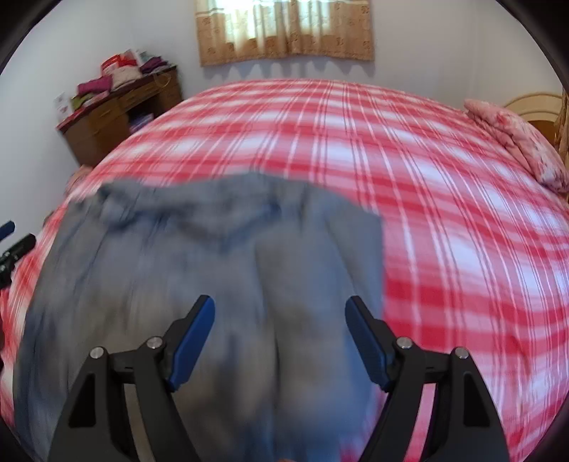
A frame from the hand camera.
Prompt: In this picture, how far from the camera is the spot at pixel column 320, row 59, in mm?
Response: 1333 mm

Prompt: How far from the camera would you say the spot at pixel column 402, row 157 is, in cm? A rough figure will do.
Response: 29 cm

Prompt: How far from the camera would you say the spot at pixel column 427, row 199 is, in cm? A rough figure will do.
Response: 23 cm

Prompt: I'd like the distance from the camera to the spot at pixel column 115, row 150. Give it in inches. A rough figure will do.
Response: 18 in

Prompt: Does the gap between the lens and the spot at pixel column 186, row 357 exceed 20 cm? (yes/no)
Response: No

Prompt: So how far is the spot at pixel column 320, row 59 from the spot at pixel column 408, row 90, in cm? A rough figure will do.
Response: 81 cm

